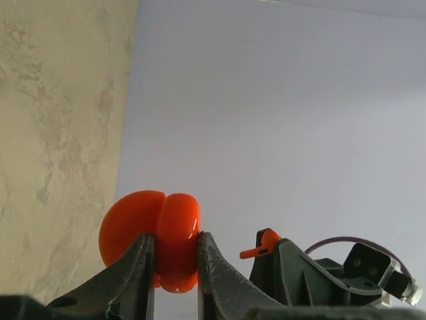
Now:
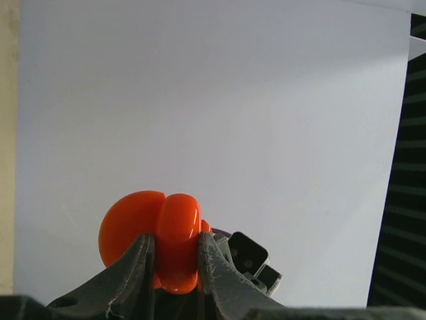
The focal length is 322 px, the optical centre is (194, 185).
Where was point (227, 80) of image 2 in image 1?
[308, 98]
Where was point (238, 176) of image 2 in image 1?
[311, 189]
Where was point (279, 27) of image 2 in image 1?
[364, 48]
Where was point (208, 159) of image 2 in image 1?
[284, 170]
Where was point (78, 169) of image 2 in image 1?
[168, 171]
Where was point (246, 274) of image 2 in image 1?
moved
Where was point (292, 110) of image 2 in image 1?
[372, 129]
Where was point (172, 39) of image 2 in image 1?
[259, 59]
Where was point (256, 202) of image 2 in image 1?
[327, 215]
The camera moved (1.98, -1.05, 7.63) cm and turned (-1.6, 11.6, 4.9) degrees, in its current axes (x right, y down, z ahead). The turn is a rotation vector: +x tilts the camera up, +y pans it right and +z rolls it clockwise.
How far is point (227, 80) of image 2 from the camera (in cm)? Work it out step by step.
Same point in image 1: (308, 98)
Lens distortion: small
Corrected for the turn = (308, 98) rotated by (1.6, -11.6, -4.9) degrees = (232, 86)
Disparity in y = 86 - 80 = 6 px, too small to triangulate
Depth ~ 72.7 cm
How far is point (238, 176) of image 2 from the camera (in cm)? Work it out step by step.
Same point in image 1: (311, 189)
Lens distortion: small
Corrected for the turn = (311, 189) rotated by (1.6, -11.6, -4.9) degrees = (241, 173)
Disparity in x = 241 - 238 = 3 px, too small to triangulate
Depth ~ 75.2 cm
